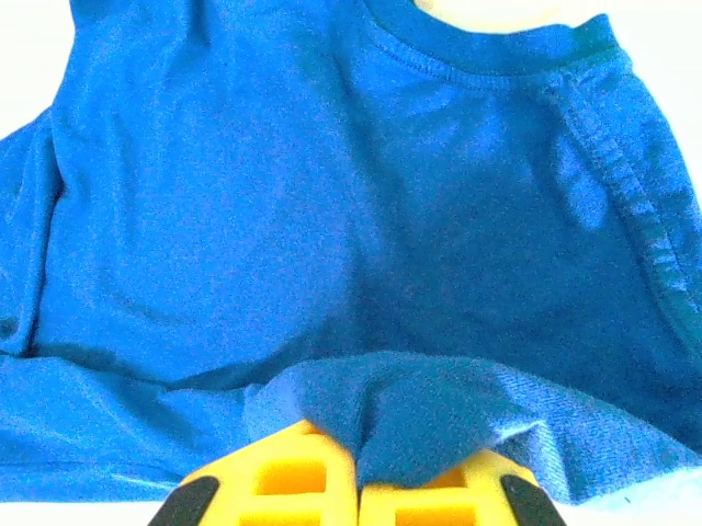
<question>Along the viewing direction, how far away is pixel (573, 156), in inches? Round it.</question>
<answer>~7 in</answer>
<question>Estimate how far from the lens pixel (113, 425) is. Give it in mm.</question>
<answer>~286 mm</answer>
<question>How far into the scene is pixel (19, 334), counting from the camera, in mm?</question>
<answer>~362 mm</answer>
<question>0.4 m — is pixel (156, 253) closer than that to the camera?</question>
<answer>yes</answer>
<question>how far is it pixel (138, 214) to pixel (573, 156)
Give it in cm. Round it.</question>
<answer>~28 cm</answer>
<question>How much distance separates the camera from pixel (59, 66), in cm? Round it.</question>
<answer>~41 cm</answer>
